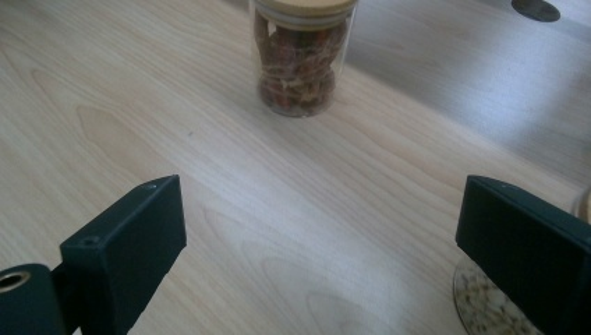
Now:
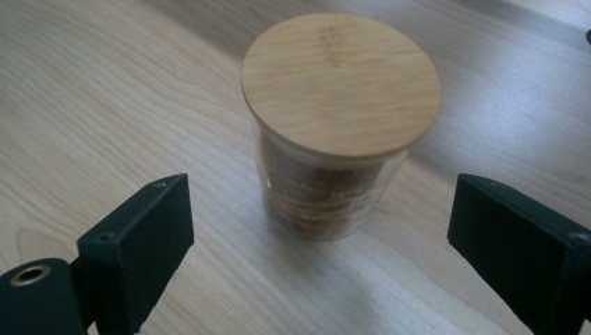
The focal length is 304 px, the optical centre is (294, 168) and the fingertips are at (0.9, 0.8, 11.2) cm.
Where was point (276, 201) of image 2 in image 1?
[265, 75]
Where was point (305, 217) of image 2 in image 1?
[284, 84]
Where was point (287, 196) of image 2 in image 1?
[271, 63]
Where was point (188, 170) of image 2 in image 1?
[201, 75]
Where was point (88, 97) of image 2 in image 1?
[122, 28]
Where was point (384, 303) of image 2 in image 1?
[339, 153]
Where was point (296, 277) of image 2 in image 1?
[279, 138]
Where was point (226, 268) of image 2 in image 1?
[228, 131]
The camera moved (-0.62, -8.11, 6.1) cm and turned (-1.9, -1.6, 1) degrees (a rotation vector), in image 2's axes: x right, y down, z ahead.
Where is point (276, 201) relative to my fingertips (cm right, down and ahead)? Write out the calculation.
In image 1: (265, 75)
Lens distortion: small
Without the rotation = (265, 75) rotated by (1.9, 1.6, -1) degrees = (272, 65)
Shift in y = 65 - 201 = -136 px
Pixels from centre = 65 - 168 = -103 px
Depth = (focal length · move down - pixels from centre · move ahead) / shift = (304 · (-8.11) - (-103) · 6.1) / (-136) = (-2465.44 - (-628.3)) / (-136) = -1837.14 / (-136) = 13.5 cm
Right of the camera = (x - centre x) · depth / focal length = (276 - 294) · 13.5 / 304 = -0.8 cm
Down from the camera = (y - centre y) · depth / focal length = (201 - 168) · 13.5 / 304 = 1.5 cm
Offset = (right, down, depth) - fingertips = (-0.8, 1.5, 13.5) - (0.9, 0.8, 11.2) = (-1.7, 0.7, 2.3) cm
Between the fingers? no
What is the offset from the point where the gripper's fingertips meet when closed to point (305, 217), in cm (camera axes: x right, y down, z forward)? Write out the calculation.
In image 1: (284, 84)
Lens distortion: small
Without the rotation = (284, 84) rotated by (1.9, 1.6, -1) degrees = (291, 73)
Shift in y = 73 - 217 = -144 px
Pixels from centre = 73 - 168 = -95 px
Depth = (focal length · move down - pixels from centre · move ahead) / shift = (304 · (-8.11) - (-95) · 6.1) / (-144) = (-2465.44 - (-579.5)) / (-144) = -1885.94 / (-144) = 13.1 cm
Right of the camera = (x - centre x) · depth / focal length = (305 - 294) · 13.1 / 304 = 0.5 cm
Down from the camera = (y - centre y) · depth / focal length = (217 - 168) · 13.1 / 304 = 2.1 cm
Offset = (right, down, depth) - fingertips = (0.5, 2.1, 13.1) - (0.9, 0.8, 11.2) = (-0.4, 1.3, 1.9) cm
Between the fingers? maybe
